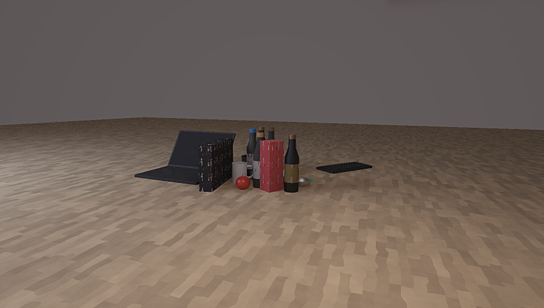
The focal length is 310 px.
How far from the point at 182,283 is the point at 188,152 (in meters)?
1.13

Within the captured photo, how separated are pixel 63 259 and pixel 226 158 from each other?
0.77 metres

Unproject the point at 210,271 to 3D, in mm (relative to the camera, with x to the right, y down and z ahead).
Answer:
(-131, 249, 657)

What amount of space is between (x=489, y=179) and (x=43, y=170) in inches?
87.60

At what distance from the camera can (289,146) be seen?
48.63 inches

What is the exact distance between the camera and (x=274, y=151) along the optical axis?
1.23 metres

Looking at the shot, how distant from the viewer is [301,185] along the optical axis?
1314mm

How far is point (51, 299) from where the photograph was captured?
55.7 centimetres

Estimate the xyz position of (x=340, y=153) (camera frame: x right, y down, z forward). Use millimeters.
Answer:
(504, -7, 2266)

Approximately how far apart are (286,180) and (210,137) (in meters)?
0.61

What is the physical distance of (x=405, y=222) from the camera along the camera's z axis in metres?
0.94

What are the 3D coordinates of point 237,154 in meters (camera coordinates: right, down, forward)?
(-0.238, 0.002, 2.151)

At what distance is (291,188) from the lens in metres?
1.24

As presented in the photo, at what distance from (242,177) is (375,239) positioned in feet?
1.98

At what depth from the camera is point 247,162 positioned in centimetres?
148.5

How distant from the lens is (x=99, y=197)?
1146 millimetres

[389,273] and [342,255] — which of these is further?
[342,255]

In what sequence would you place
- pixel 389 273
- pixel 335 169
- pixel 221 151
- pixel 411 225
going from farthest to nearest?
pixel 335 169
pixel 221 151
pixel 411 225
pixel 389 273

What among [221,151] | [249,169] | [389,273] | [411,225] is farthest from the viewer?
[249,169]

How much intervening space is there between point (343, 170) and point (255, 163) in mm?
557

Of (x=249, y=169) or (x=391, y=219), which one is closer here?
(x=391, y=219)

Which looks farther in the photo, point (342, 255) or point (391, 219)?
point (391, 219)

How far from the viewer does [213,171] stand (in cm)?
124.0
